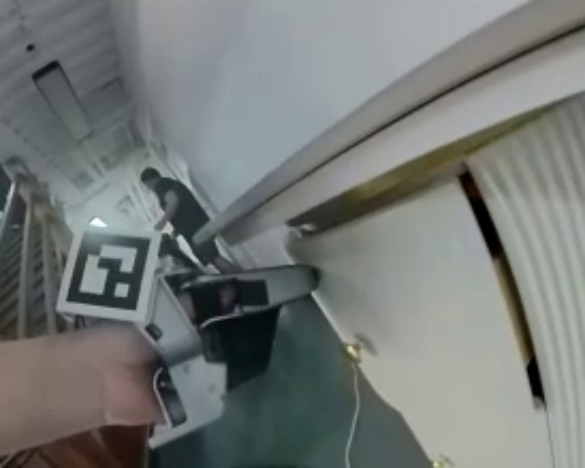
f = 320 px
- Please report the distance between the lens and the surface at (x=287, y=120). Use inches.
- 49.5 in
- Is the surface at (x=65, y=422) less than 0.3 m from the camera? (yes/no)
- yes
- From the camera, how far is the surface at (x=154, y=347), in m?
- 0.190 m
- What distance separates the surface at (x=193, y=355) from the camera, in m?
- 0.198 m
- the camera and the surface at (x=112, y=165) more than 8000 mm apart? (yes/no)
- no
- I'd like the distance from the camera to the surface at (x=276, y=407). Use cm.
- 127.3 cm
